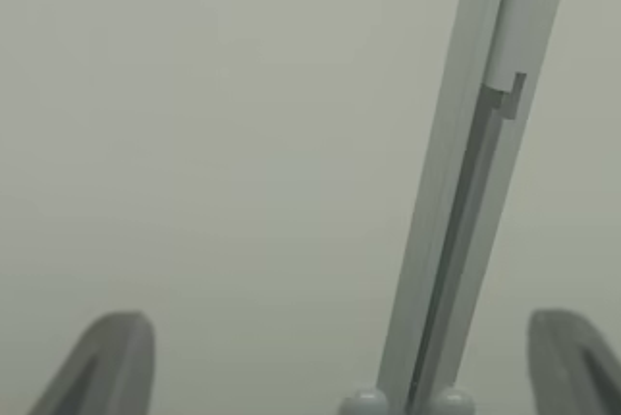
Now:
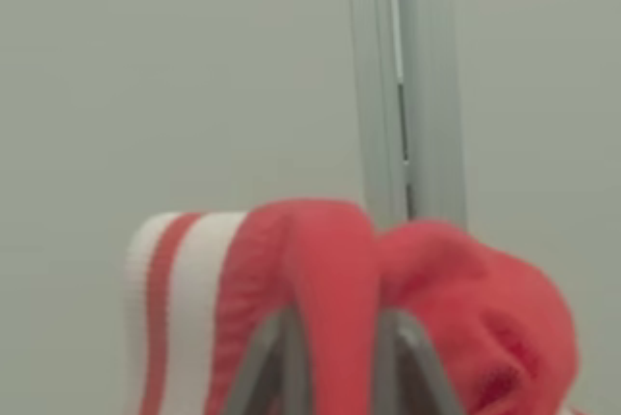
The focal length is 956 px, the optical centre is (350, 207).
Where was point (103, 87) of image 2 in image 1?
out of view
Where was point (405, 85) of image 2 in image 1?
out of view
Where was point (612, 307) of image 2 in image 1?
out of view
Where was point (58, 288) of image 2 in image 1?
out of view
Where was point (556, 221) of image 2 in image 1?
out of view
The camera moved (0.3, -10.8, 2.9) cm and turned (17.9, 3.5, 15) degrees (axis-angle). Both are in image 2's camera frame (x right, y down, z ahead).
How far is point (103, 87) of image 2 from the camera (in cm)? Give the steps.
Match in image 1: out of view, so can't triangulate
Estimated depth ≈ 58.1 cm
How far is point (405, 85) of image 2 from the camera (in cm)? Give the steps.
Match in image 1: out of view, so can't triangulate
Estimated depth ≈ 65.1 cm
